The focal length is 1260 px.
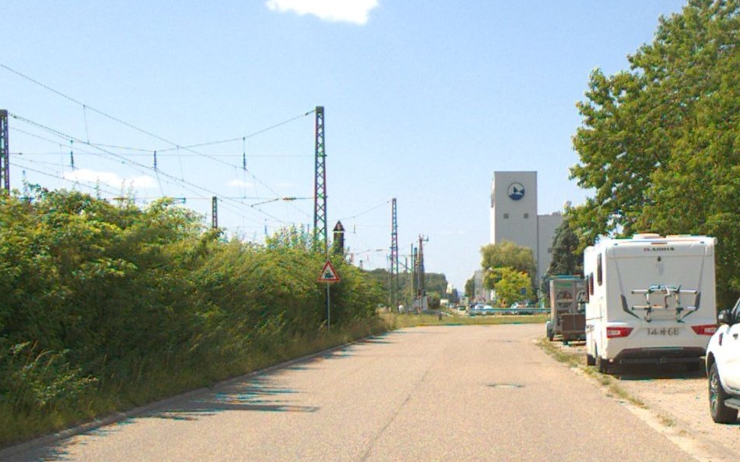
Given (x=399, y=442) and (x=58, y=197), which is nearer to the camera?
(x=399, y=442)

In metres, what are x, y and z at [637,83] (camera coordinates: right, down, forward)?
(7.76, -4.10, 36.36)

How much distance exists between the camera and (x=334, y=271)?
45582 mm

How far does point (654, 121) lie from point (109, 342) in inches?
803

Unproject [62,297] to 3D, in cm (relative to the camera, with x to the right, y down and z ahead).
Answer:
(-392, 83, 1659)

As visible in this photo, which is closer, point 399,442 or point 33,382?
point 399,442

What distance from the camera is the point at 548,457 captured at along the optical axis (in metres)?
12.4

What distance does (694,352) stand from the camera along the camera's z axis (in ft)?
82.0

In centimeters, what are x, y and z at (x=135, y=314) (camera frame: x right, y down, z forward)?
(-356, 123, 1975)

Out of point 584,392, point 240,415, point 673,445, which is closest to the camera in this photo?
point 673,445

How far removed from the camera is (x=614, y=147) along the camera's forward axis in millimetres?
35778

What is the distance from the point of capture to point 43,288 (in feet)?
54.3

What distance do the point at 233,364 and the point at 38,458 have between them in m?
11.1

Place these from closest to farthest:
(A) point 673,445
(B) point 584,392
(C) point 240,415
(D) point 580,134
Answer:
(A) point 673,445 < (C) point 240,415 < (B) point 584,392 < (D) point 580,134

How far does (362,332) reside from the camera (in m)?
51.5

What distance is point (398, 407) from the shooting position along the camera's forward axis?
18.7m

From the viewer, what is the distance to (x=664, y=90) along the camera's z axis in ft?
112

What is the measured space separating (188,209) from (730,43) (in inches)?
695

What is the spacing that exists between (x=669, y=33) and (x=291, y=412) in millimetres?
23941

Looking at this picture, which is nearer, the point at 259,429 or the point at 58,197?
the point at 259,429

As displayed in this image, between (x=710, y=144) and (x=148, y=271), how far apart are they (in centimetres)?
1715

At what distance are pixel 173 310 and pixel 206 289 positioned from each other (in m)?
3.17

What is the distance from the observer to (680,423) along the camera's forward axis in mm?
15699
